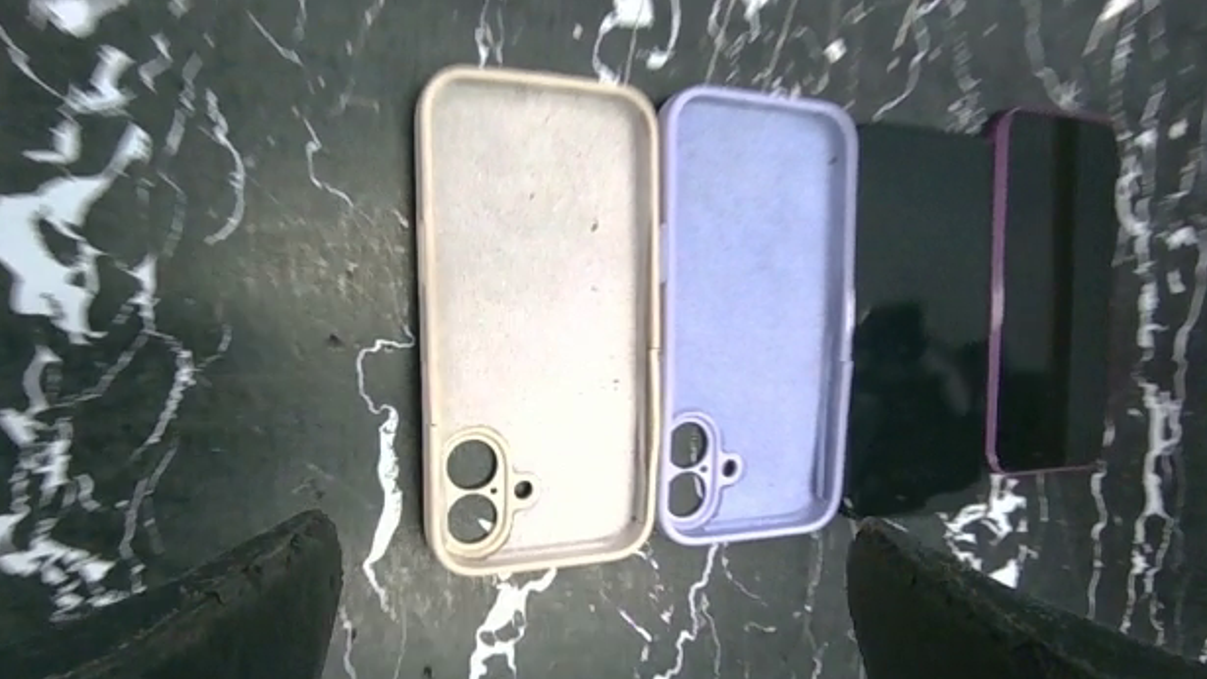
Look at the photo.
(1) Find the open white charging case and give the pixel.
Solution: This photo doesn't show any open white charging case.
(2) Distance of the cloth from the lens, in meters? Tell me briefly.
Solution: I don't see any cloth in this image.
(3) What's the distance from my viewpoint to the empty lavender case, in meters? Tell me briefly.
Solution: The empty lavender case appears at a camera distance of 0.30 m.
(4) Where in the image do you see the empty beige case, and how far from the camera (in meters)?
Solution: (538,316), 0.27 m
